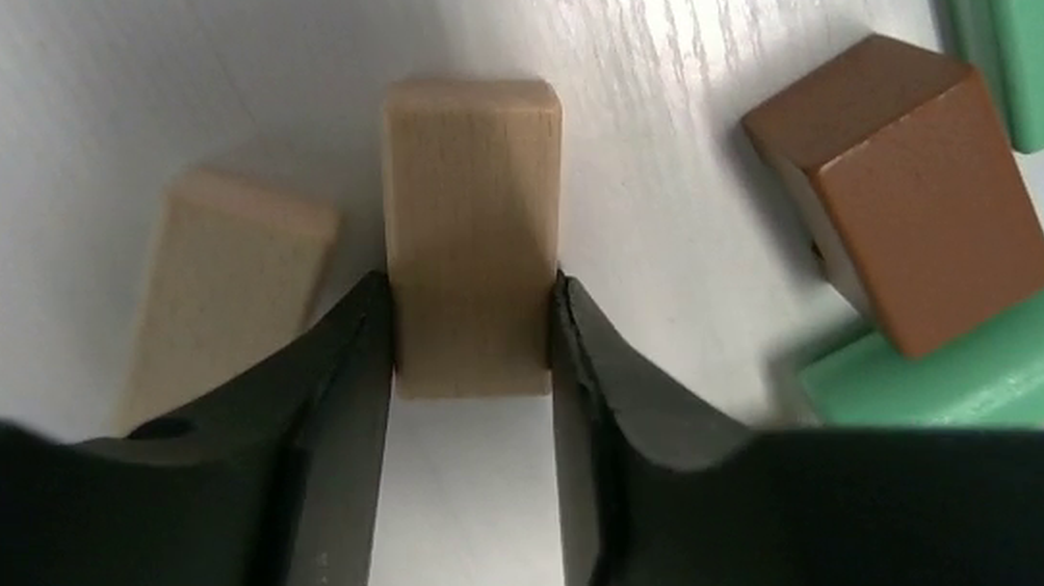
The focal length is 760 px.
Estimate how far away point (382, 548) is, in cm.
17.7
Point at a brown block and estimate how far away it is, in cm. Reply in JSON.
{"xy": [888, 151], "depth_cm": 11.6}
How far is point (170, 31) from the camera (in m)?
0.128
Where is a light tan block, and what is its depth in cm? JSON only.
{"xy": [243, 245], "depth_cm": 13.3}
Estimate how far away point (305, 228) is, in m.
0.134
